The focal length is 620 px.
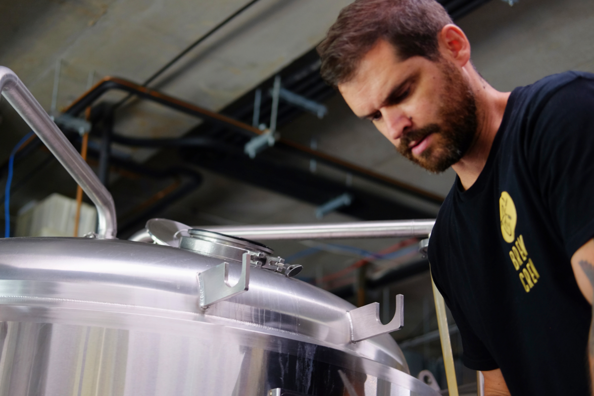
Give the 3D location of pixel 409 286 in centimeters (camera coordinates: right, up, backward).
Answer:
(105, -83, -585)

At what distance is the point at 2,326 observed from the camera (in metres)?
0.88

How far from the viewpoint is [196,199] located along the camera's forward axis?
4.61 metres

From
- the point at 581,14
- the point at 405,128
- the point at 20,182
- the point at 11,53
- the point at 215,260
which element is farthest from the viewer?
the point at 20,182

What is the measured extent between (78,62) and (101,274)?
2.46m

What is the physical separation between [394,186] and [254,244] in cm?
289

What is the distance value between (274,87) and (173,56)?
0.53m

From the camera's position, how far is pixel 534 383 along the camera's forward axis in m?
0.82

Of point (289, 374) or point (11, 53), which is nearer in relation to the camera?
point (289, 374)

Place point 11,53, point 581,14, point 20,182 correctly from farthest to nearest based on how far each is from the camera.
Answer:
1. point 20,182
2. point 11,53
3. point 581,14

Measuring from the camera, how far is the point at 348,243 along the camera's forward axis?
198 inches

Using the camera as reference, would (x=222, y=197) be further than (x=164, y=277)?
Yes

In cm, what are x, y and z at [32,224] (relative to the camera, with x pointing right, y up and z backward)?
(-170, -17, -402)

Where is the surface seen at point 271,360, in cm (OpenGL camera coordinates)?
(-4, -24, -93)

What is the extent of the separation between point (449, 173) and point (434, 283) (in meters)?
2.87

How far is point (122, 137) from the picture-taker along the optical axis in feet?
12.0

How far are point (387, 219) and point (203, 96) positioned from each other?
161 cm

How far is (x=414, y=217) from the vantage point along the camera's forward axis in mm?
4352

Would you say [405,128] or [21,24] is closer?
[405,128]

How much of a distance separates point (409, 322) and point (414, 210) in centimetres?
268

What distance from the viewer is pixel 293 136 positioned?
385 centimetres

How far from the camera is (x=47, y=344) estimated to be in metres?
0.86

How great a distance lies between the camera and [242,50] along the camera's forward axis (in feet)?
9.86
